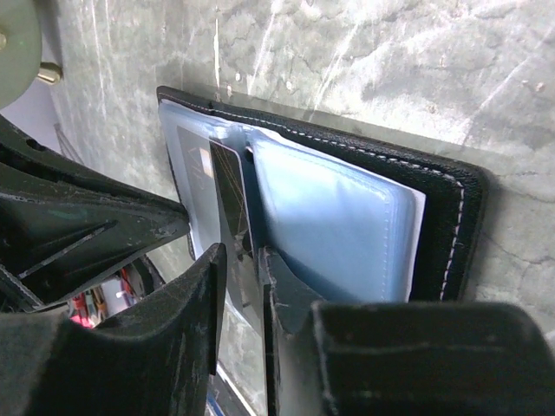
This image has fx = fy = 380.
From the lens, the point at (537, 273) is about eight centimetres away.
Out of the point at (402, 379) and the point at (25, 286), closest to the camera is the point at (402, 379).
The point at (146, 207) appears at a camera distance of eighteen centimetres.
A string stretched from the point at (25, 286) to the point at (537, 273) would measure nineteen centimetres.
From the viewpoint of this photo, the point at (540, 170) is seven centimetres away.
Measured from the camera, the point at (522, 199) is seven centimetres away.
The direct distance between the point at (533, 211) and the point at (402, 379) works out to six centimetres.
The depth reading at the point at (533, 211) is seven centimetres.
